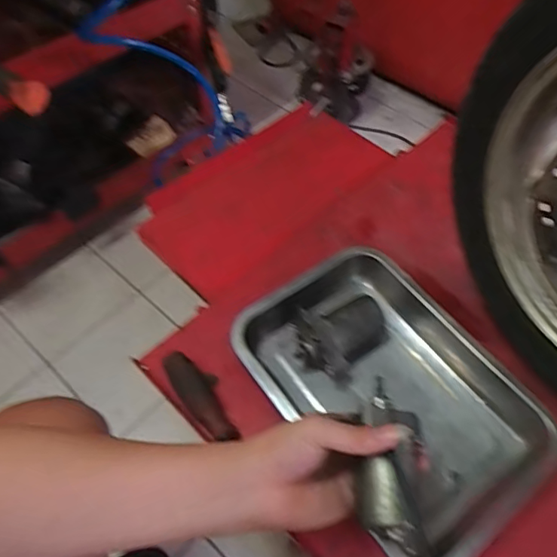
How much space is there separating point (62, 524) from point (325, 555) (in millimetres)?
231

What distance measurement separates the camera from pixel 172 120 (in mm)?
1094

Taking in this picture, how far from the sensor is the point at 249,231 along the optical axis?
2.211 ft

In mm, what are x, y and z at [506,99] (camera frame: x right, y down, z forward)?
(213, -168, 460)

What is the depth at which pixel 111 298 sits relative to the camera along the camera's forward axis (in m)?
1.024

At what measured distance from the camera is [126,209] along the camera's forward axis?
1.047 m

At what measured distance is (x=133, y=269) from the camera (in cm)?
106.0

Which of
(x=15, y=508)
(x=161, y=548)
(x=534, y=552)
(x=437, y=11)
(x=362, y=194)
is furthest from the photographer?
(x=437, y=11)

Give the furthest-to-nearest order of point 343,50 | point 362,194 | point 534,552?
point 343,50 → point 362,194 → point 534,552

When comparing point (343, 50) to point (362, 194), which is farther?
point (343, 50)

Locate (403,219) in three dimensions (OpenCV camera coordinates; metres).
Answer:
(0.172, -0.081, 0.692)

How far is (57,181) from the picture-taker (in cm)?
108.4

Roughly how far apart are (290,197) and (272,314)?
0.618 feet

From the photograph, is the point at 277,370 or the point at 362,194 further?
the point at 362,194

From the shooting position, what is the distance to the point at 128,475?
38.6 centimetres

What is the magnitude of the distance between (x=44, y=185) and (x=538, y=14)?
966 millimetres

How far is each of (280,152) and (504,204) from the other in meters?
0.330

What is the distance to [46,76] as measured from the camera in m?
0.848

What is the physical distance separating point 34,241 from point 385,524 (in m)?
0.826

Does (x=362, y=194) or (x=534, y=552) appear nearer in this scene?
(x=534, y=552)

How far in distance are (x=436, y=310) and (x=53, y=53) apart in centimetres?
68.6

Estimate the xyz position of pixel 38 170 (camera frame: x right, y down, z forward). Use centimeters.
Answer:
(-49.8, -22.6, 110.2)

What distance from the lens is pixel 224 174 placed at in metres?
0.717
